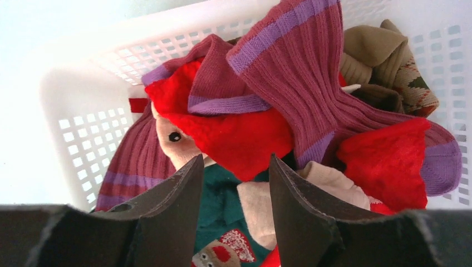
[INFO] approach-axis distance from the gripper tips to the clipped red sock seen at x=380, y=154: 2.8 centimetres.
[INFO] sideways offset of the clipped red sock seen at x=380, y=154 from fingertips: Right: 11.8 centimetres.
